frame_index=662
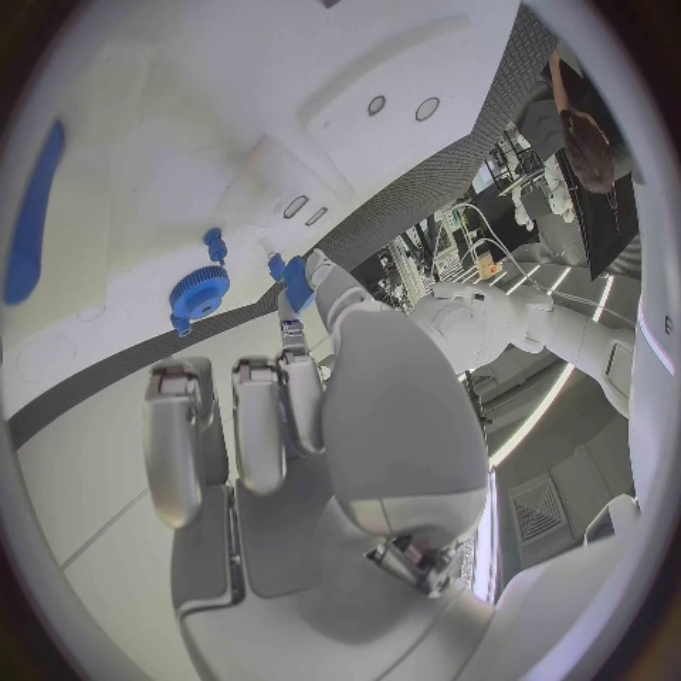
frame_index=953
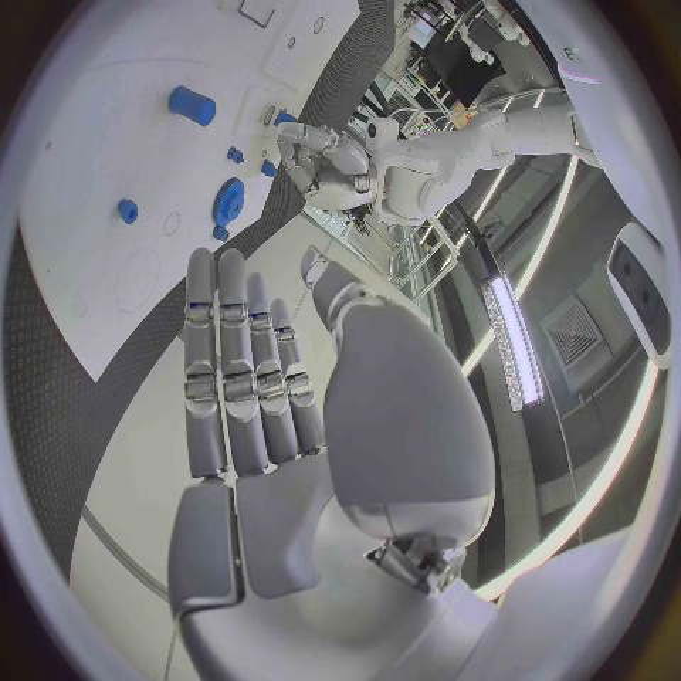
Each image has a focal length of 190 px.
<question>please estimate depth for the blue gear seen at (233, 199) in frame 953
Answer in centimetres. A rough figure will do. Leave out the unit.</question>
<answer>23</answer>
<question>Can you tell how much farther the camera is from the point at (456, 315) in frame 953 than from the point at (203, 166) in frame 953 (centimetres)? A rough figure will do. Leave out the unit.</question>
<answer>237</answer>
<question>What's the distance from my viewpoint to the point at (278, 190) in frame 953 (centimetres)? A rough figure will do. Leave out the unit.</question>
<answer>41</answer>
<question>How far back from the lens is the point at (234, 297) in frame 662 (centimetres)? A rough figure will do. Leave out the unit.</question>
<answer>25</answer>
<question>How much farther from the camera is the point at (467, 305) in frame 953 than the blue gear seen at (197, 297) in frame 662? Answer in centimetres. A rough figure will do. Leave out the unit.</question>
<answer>233</answer>
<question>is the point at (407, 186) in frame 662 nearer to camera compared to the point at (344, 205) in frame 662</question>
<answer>Nope.</answer>
